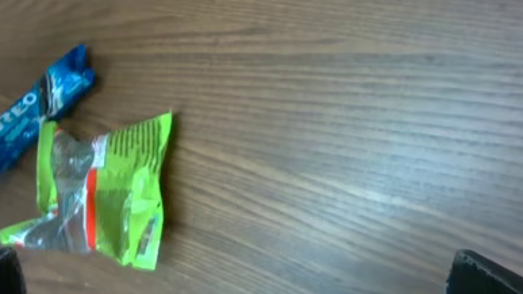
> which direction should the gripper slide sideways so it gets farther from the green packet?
right
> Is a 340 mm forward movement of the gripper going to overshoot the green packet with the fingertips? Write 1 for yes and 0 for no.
1
